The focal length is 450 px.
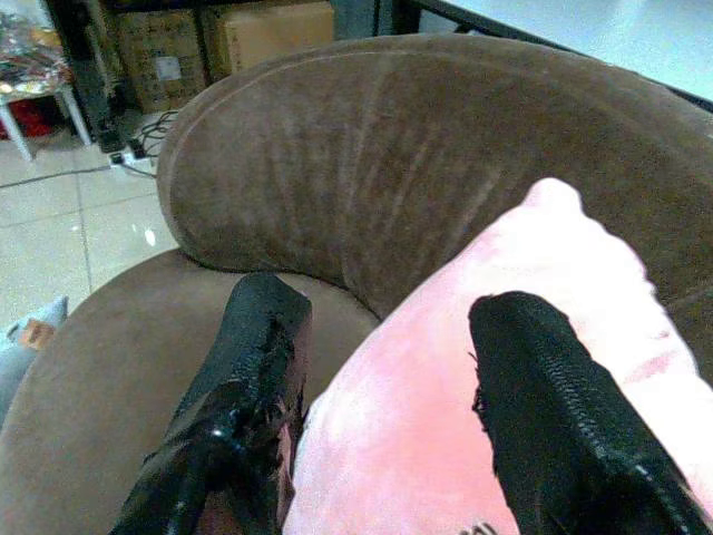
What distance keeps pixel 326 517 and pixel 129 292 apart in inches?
20.37

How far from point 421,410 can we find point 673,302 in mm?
227

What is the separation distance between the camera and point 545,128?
18.00 inches

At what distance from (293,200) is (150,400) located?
1.037ft

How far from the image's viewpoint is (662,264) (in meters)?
0.355

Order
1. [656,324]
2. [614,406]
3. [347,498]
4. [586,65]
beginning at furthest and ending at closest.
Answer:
[586,65] > [347,498] > [656,324] > [614,406]

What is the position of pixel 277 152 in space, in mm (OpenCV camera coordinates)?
(-113, -156, 629)

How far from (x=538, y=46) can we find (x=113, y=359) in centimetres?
64.0

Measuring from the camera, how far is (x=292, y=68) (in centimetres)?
62.1

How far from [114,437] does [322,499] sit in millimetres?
310

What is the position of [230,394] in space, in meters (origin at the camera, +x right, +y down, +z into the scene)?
(-0.018, 0.017, 0.062)

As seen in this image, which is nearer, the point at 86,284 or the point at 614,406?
the point at 614,406

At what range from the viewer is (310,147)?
0.621m

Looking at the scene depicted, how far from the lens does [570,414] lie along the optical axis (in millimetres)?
63

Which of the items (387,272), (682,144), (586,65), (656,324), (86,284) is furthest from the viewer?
(86,284)

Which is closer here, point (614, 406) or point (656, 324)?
point (614, 406)

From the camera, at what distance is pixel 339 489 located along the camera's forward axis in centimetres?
28.5

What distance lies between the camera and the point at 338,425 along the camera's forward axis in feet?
1.027

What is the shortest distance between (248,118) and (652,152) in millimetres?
475

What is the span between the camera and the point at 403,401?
0.269 m

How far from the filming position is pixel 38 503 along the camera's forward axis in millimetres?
448

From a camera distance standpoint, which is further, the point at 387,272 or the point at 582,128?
the point at 387,272

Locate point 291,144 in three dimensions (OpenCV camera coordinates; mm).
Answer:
(-93, -166, 624)
